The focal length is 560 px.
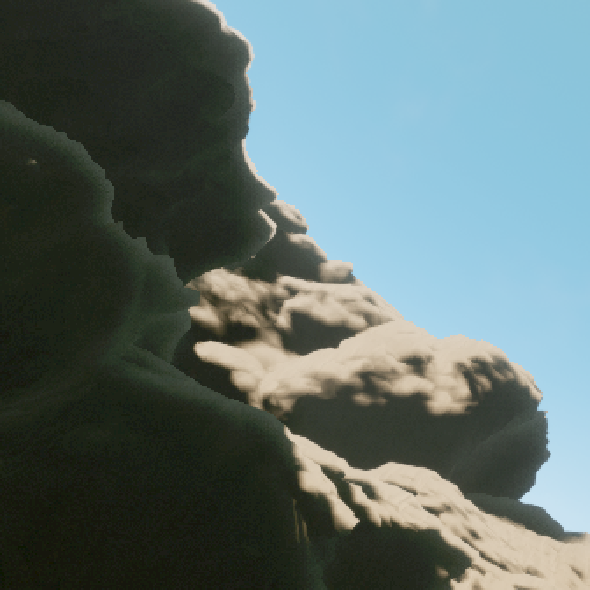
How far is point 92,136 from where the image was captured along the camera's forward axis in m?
37.5

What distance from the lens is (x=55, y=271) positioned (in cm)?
1961

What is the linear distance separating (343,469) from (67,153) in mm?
23004

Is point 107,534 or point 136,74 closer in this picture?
point 107,534

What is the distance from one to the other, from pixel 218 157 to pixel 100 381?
2913 centimetres

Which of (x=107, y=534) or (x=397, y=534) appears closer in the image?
(x=107, y=534)

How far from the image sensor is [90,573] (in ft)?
66.9

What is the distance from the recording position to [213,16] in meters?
41.9

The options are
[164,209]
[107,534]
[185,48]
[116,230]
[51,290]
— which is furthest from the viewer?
[164,209]

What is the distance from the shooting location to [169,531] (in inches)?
904

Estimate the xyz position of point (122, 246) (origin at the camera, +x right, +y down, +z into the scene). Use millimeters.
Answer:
(-6934, -1973, 22920)

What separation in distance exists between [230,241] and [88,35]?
26237mm

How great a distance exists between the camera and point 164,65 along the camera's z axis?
38.4 m

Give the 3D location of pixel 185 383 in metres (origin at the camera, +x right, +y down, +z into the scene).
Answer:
(-4.96, 4.02, 25.89)

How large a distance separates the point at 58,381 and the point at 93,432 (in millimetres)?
2341

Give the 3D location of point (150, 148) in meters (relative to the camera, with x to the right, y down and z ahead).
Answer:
(-10.57, -10.81, 41.55)

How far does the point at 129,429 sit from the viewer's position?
2274 centimetres

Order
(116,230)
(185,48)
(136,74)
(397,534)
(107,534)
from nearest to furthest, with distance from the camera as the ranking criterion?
1. (107,534)
2. (116,230)
3. (397,534)
4. (136,74)
5. (185,48)

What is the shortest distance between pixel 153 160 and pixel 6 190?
2543cm

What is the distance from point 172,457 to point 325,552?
10214mm

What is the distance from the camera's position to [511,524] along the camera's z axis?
69.2m

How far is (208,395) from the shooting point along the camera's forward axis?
979 inches
